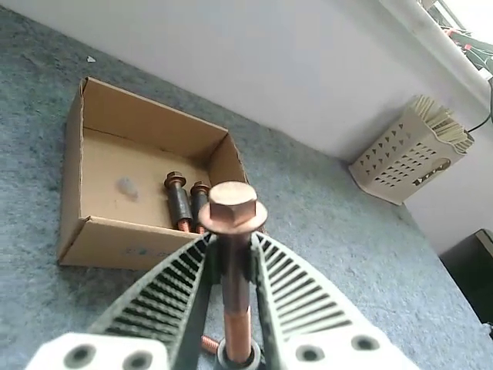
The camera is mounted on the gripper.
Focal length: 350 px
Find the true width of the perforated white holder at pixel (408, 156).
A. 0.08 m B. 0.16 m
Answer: B
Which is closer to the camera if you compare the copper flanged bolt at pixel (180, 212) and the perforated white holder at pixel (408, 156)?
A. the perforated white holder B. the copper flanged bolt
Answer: B
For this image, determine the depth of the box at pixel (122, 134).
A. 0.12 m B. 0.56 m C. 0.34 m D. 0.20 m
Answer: C
